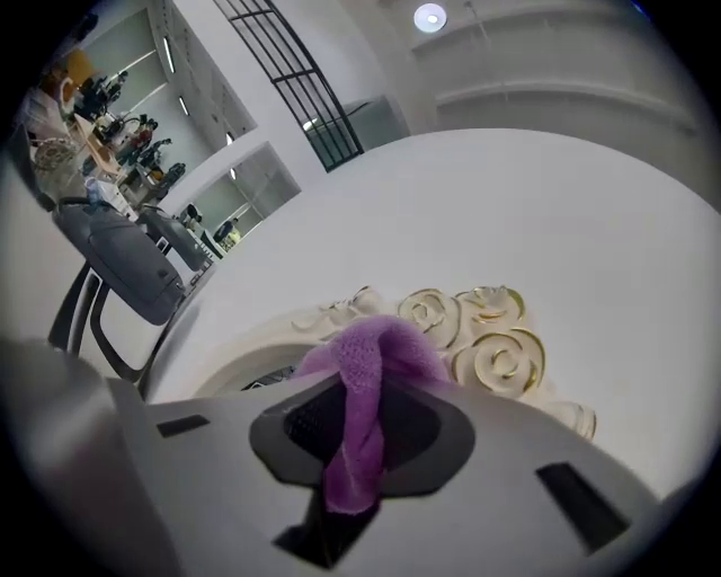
- At which pixel can you see the cloth, and how far away, in inches? It may not be in the frame, in which case answer 'N/A'.
- x=366, y=362, 3.2 inches
- Kindly provide the distance between the spot at x=350, y=360 and the spot at x=295, y=349. Answer in inches.
- Around 4.6 inches
